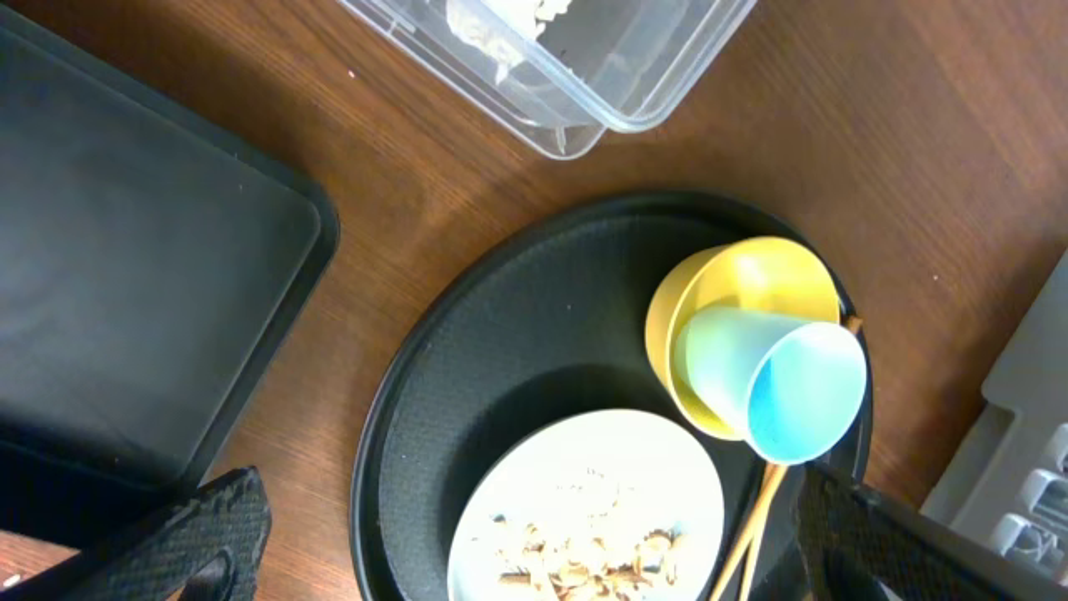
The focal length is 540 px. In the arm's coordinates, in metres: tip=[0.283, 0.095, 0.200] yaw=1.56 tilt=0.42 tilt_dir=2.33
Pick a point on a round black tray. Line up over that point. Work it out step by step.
Round black tray: pixel (521, 356)
Spot straight below the gripper: (413, 300)
Gap right in the picture ≈ 0.061 m
Gap up in the picture ≈ -0.035 m
Picture right, in the arm's axes = (cos(yaw), sin(yaw)) = (cos(1.56), sin(1.56)) = (0.011, 1.000)
Picture up, in the arm's axes = (-sin(yaw), cos(yaw)) = (-1.000, 0.011)
Move = gap right × picture right + gap up × picture up = 0.061 × (0.011, 1.000) + (-0.035) × (-1.000, 0.011) = (0.036, 0.061) m
New position = tip + move = (0.283, 0.095) + (0.036, 0.061) = (0.319, 0.156) m
Distance to move = √(0.036² + 0.061²) = 0.071 m
Lined up already (within 0.02 m)? 0.071 ≥ 0.02, so no
